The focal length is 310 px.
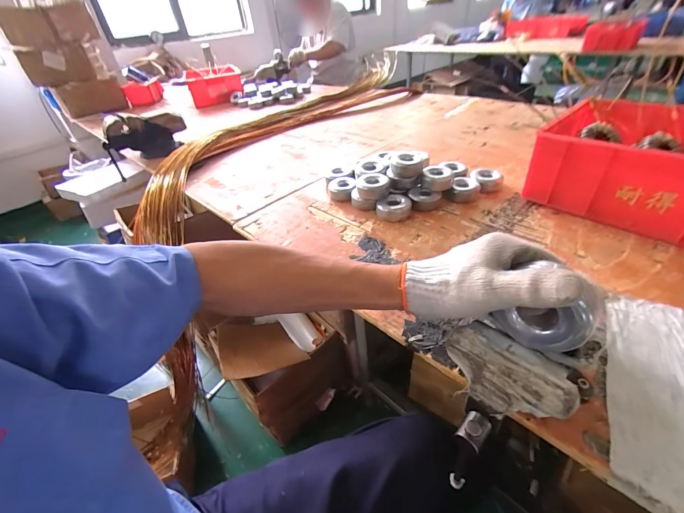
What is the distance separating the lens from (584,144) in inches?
21.09

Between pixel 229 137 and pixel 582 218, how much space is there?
1125mm

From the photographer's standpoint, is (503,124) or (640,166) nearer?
(640,166)

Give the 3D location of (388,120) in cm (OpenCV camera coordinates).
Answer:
(18.5, -53.6, 123.0)

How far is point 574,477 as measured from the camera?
717 millimetres

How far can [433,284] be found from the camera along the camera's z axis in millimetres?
277

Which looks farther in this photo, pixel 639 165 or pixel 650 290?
pixel 639 165

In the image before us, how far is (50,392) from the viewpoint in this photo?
210 mm

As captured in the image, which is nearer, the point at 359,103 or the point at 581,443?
the point at 581,443

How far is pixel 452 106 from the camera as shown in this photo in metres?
1.245

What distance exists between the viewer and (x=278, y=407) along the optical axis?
3.059 feet

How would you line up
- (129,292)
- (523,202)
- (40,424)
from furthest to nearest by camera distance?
1. (523,202)
2. (129,292)
3. (40,424)

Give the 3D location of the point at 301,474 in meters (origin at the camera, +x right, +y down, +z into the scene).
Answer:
(-0.056, 0.302, 0.431)

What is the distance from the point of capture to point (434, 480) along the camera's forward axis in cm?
88.8

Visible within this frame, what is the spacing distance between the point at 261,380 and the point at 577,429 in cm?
73.3

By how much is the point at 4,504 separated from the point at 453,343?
13.32 inches

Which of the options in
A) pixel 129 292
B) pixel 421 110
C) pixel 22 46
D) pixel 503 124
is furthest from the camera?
pixel 22 46

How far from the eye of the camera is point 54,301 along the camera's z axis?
21.6cm

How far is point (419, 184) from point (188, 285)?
0.557m

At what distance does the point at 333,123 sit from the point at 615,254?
1061 mm

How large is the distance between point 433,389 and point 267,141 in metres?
1.040

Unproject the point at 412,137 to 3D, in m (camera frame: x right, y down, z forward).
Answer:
(0.236, -0.396, 1.040)

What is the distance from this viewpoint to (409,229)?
64.0 cm
